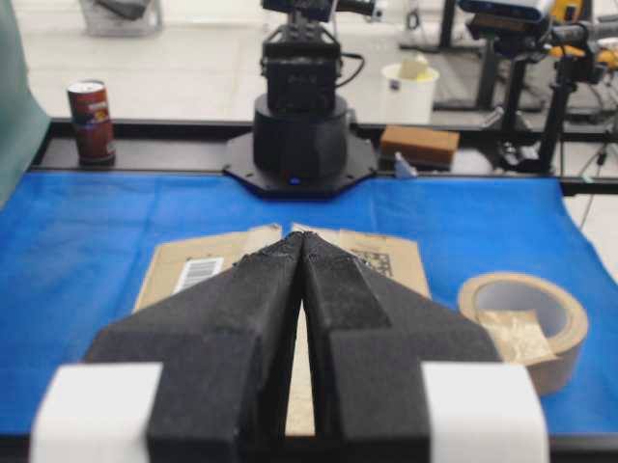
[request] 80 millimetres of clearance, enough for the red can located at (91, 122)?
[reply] Yes.
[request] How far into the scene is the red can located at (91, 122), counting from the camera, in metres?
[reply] 0.843
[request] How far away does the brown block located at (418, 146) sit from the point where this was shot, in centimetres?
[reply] 86.2
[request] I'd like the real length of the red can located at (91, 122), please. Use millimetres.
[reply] 117
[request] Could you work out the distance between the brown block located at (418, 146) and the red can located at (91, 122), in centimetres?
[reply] 45.5
